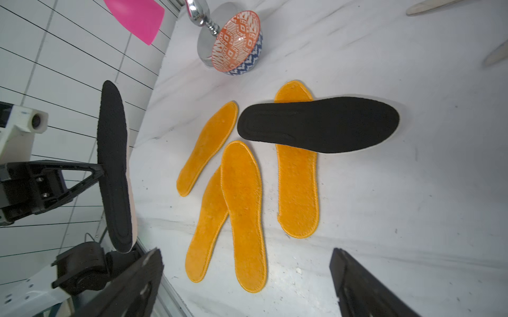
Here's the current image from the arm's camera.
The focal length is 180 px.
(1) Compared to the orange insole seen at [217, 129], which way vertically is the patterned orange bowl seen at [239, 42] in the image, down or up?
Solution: up
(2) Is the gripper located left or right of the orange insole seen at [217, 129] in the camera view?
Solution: right
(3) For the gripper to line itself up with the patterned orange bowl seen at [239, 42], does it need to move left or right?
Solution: left
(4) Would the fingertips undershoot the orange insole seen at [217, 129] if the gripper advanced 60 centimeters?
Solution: no
